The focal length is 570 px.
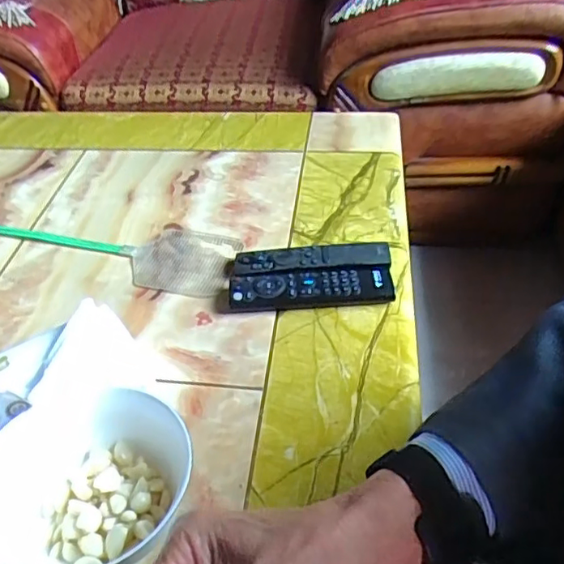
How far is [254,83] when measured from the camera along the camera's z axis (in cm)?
122.6

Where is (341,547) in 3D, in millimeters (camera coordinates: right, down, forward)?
(26, 114, 235)

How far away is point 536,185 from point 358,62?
0.463m

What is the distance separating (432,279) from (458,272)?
0.062 m

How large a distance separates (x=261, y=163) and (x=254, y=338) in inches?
13.47

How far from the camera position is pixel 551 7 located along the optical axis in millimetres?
1119

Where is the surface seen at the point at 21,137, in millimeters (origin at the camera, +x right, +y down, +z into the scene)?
(-396, -218, 873)

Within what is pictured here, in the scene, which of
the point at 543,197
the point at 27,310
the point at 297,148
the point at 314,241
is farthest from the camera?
the point at 543,197

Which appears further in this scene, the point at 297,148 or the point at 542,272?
the point at 542,272

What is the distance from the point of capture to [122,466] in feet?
1.326

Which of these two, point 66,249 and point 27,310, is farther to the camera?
point 66,249

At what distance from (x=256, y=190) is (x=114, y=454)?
16.94 inches

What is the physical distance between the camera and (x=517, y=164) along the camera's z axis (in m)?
1.268

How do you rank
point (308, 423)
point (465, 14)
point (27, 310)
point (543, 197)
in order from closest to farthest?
point (308, 423) < point (27, 310) < point (465, 14) < point (543, 197)

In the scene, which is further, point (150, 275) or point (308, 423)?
point (150, 275)

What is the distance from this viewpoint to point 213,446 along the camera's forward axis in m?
0.446

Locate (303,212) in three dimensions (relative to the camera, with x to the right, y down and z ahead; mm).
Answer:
(26, -82, 701)

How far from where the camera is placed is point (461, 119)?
1.229 metres

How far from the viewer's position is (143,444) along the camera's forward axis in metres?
0.409

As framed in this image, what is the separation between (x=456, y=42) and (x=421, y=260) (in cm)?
48.6

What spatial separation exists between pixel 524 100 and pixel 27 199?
97.4 cm

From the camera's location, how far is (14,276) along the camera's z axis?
2.051 ft

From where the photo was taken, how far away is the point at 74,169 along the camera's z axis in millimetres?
798
